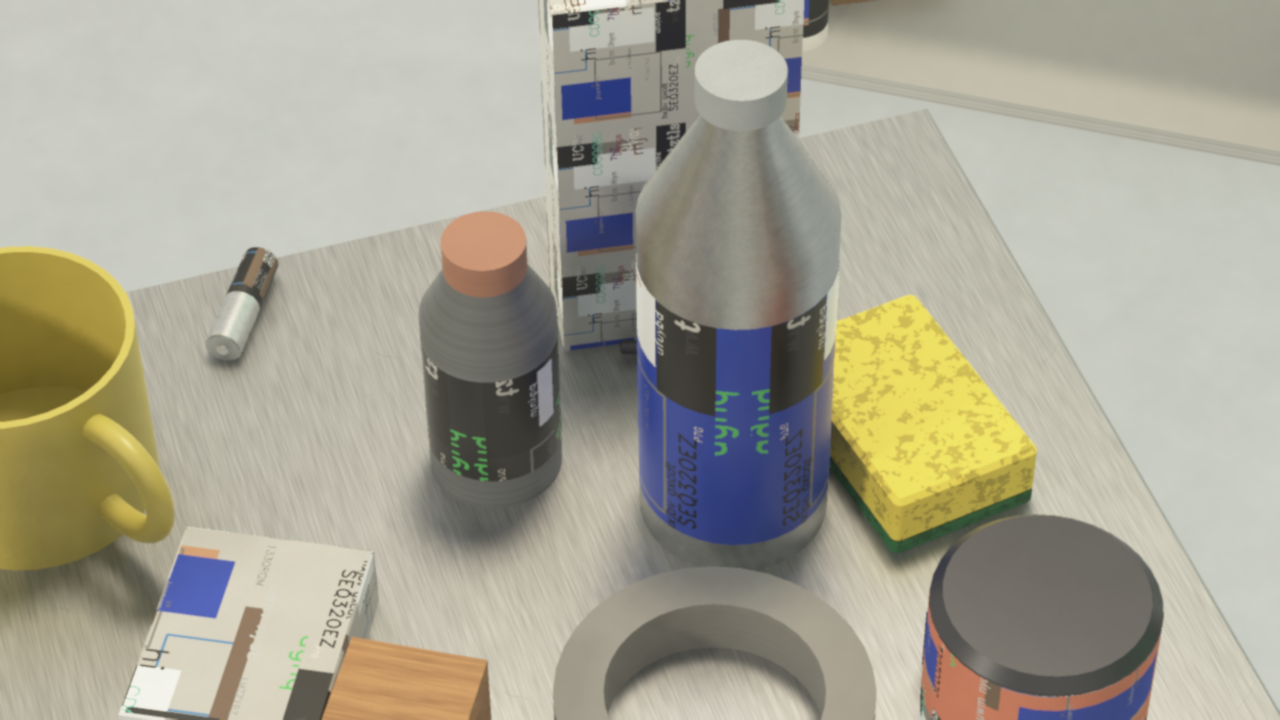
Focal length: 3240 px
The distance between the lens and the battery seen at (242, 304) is one hundred twenty-five centimetres.
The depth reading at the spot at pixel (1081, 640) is one hundred one centimetres.
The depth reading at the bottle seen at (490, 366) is one hundred fourteen centimetres.
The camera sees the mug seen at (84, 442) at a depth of one hundred fourteen centimetres.
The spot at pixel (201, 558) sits one hundred fourteen centimetres from the camera.
